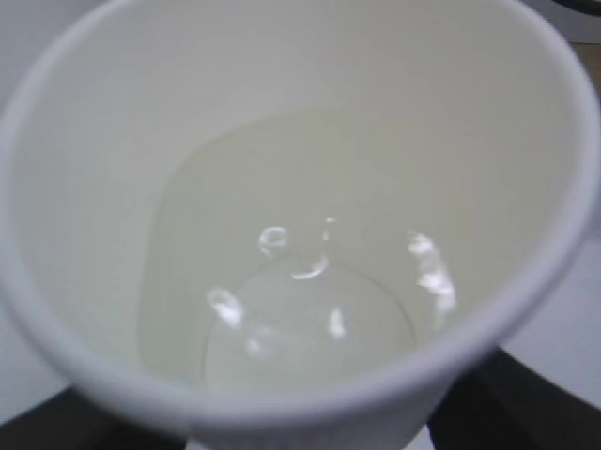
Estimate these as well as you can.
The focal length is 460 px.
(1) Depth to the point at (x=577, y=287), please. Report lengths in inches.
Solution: Roughly 11.0 in from the viewpoint.
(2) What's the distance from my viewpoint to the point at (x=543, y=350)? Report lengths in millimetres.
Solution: Somewhere near 255 mm.
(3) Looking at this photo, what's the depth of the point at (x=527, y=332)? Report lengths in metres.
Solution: It's 0.264 m away.
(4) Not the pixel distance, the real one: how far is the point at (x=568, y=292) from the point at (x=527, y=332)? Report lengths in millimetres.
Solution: approx 40 mm
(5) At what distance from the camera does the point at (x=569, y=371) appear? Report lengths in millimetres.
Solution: Depth: 246 mm.
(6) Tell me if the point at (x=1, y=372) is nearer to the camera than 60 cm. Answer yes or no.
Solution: yes
